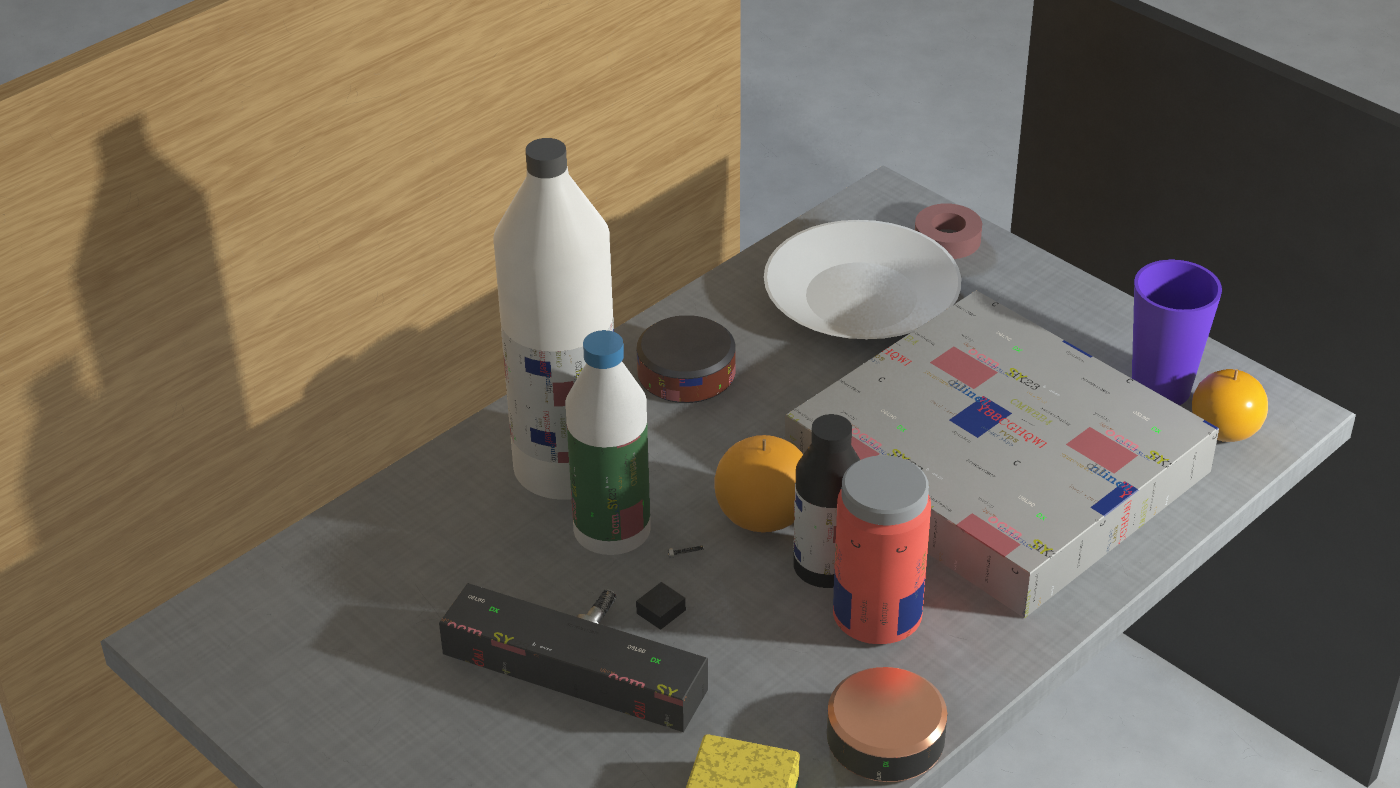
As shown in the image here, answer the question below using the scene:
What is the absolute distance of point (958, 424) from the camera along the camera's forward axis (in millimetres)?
1765

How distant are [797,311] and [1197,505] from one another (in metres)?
0.396

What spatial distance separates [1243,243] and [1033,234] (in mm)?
277

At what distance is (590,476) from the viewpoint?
5.490 feet

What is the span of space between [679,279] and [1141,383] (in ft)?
2.102

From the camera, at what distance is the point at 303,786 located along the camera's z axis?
154.8 cm

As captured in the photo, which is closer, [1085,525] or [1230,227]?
[1085,525]

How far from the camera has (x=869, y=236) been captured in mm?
2017

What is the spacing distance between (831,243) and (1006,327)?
0.223m

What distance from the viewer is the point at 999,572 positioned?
166.2 centimetres

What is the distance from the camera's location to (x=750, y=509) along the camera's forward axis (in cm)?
170.0

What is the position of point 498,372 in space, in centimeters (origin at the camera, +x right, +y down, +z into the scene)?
(-20.2, -2.2, 219.0)

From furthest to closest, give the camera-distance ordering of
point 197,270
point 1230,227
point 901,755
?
1. point 1230,227
2. point 197,270
3. point 901,755

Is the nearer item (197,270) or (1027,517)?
(1027,517)

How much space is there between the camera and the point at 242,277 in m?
1.878

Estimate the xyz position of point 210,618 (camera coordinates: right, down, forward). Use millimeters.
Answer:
(-375, 172, 1675)

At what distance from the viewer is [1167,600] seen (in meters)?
2.504
